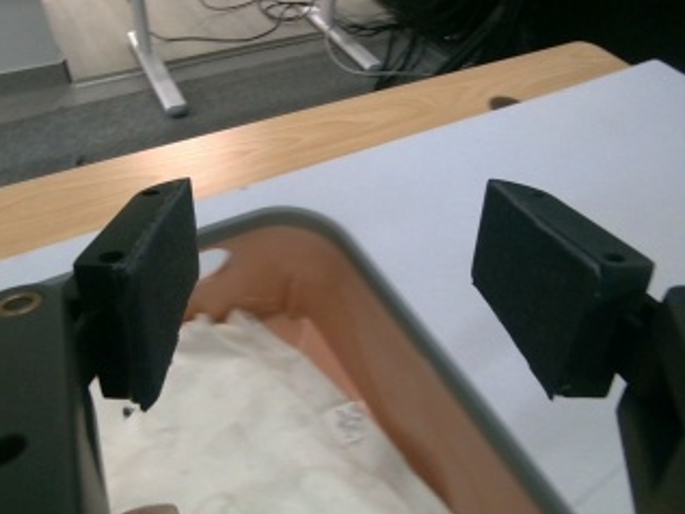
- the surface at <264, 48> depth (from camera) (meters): 1.771
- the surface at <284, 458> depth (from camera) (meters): 0.225
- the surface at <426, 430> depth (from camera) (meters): 0.227
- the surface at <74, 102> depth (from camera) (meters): 1.386
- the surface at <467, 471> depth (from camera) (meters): 0.209
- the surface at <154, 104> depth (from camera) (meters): 1.449
